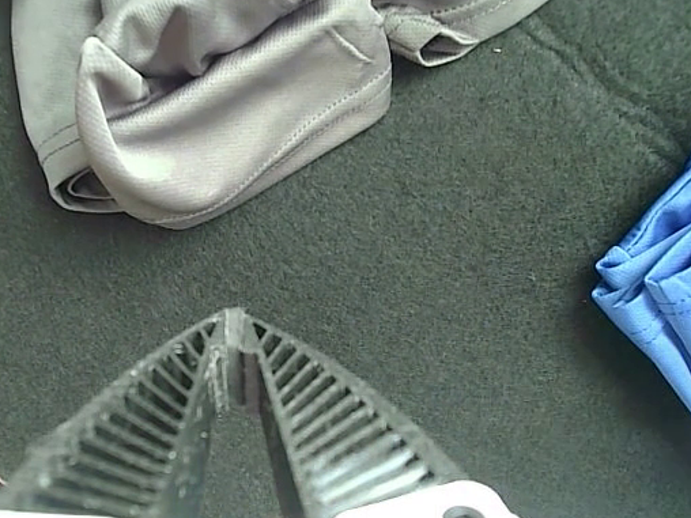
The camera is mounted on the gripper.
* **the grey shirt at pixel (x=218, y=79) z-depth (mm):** 196
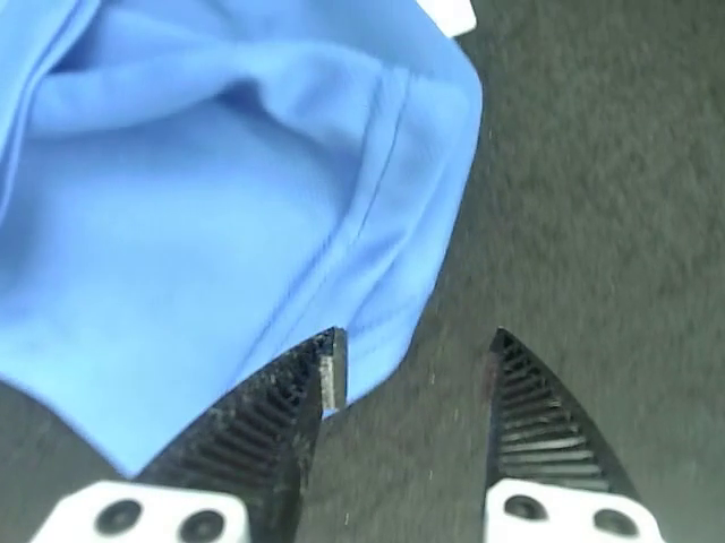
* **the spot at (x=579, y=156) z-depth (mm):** 160
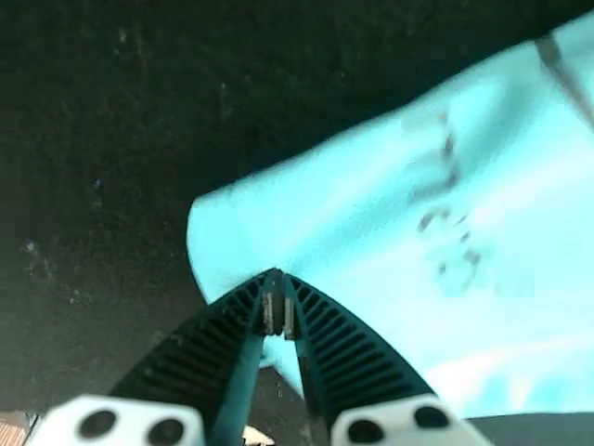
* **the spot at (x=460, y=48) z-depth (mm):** 119
